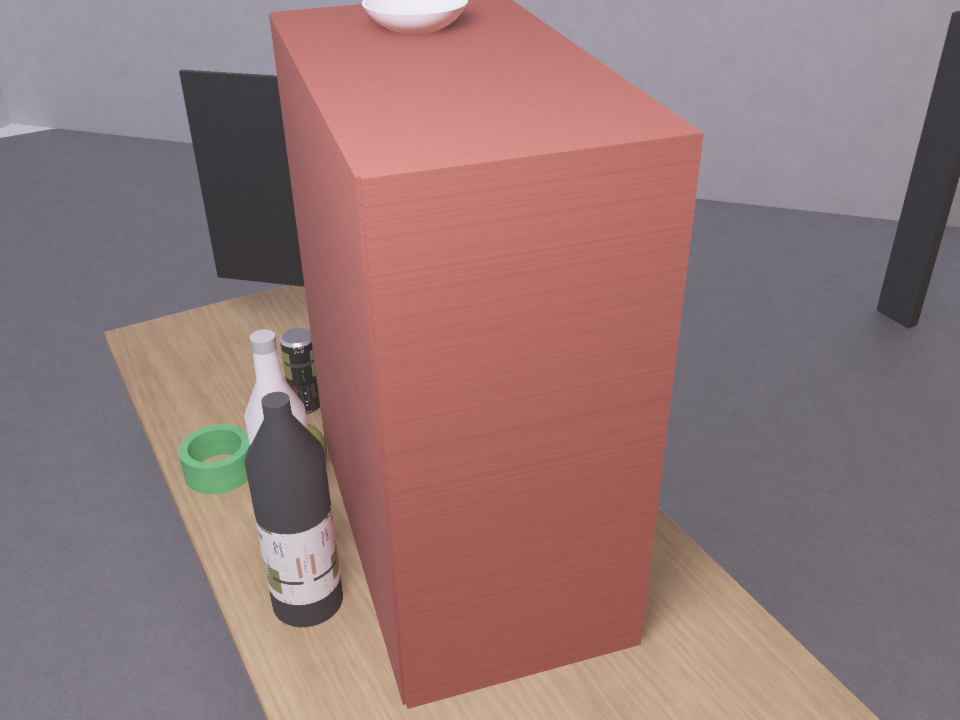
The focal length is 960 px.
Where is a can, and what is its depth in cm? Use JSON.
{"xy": [300, 366], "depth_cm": 146.4}
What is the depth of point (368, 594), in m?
1.206
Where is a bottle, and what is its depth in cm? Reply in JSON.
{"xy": [294, 516], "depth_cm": 106.4}
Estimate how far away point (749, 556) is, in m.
2.437
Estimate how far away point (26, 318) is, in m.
3.452
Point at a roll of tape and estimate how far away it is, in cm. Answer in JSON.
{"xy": [211, 447], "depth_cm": 142.6}
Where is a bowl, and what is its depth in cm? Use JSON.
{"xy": [414, 21], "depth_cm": 100.5}
